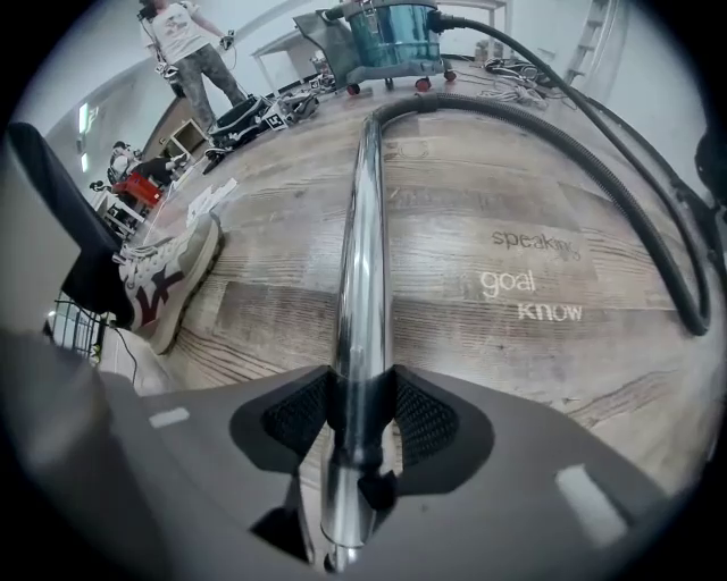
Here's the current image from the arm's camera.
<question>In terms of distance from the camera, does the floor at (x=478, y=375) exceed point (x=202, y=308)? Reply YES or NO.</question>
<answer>NO.</answer>
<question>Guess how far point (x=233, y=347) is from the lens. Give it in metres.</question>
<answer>0.173 metres.</answer>
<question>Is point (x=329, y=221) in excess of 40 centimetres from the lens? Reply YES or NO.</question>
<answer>NO.</answer>
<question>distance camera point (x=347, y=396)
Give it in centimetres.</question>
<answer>9.2 centimetres.</answer>
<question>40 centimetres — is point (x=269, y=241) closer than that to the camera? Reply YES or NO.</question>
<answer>YES.</answer>
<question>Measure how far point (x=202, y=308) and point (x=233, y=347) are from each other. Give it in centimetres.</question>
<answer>10.5 centimetres.</answer>
